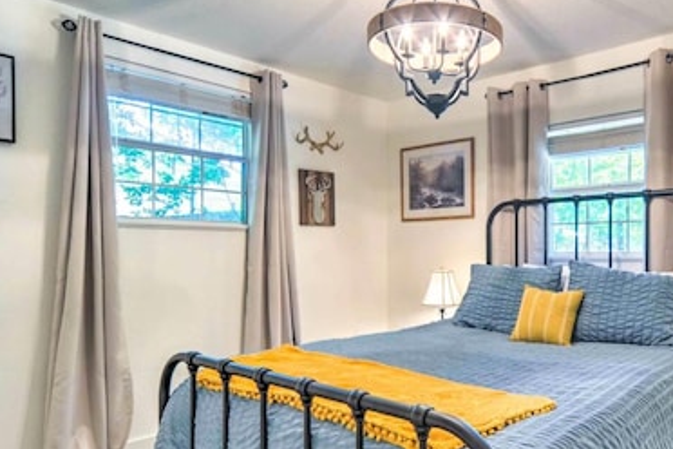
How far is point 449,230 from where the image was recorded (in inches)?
161

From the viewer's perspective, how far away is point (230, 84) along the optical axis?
3710 mm

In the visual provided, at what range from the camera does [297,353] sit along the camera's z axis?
2214 millimetres

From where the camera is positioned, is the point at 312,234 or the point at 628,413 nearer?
the point at 628,413

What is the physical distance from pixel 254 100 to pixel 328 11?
0.89 m

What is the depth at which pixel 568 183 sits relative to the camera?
3.49 meters

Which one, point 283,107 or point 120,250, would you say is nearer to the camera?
point 120,250

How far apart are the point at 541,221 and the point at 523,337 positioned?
105 cm

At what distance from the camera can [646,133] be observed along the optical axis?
303cm

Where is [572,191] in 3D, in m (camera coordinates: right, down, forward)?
(1.49, -0.21, 3.45)

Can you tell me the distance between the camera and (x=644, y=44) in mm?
3190

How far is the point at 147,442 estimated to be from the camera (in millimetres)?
3185

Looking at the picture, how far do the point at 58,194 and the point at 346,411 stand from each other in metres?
2.17

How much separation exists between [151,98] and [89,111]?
463 mm

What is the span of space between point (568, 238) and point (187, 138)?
7.89ft

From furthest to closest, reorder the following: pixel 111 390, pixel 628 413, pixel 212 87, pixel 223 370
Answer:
pixel 212 87 → pixel 111 390 → pixel 223 370 → pixel 628 413

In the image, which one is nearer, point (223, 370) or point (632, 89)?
point (223, 370)

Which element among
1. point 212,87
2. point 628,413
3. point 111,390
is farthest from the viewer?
point 212,87

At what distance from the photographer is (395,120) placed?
4573mm

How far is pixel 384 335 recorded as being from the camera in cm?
281

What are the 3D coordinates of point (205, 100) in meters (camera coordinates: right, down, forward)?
(-0.76, -0.72, 3.61)

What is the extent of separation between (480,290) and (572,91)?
1417 millimetres

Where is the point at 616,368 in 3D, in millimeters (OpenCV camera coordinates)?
(1031, 528, 1936)
